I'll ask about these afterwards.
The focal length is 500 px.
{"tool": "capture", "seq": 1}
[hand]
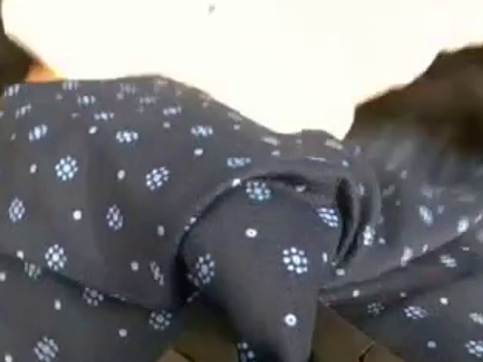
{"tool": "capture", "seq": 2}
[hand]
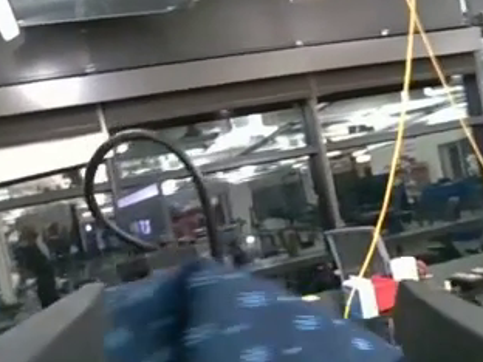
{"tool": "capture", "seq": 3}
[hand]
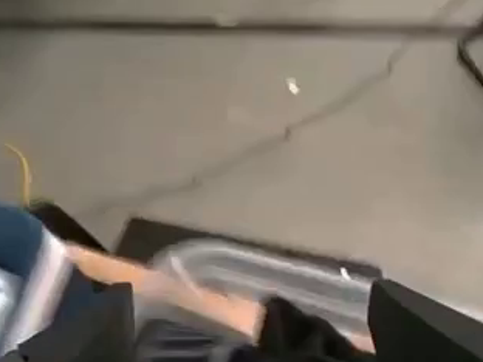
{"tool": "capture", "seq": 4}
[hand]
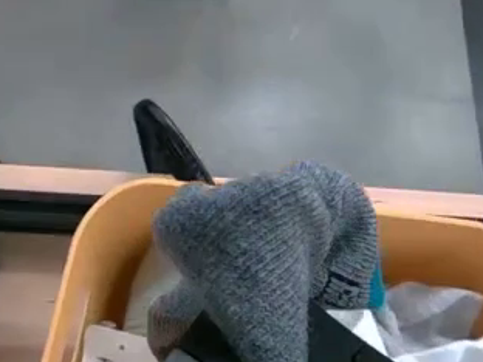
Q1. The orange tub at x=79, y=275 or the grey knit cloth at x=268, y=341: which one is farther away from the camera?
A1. the orange tub

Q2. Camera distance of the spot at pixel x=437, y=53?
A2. 145.4 centimeters

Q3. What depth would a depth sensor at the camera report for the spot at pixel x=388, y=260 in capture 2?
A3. 258.8 centimeters

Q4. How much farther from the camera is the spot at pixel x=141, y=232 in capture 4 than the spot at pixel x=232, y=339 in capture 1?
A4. 16.8 centimeters

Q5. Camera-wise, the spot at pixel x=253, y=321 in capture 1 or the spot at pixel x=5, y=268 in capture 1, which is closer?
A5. the spot at pixel x=253, y=321 in capture 1

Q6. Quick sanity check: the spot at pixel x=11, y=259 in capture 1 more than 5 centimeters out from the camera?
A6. yes

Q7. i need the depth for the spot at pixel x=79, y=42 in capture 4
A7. 138.6 centimeters

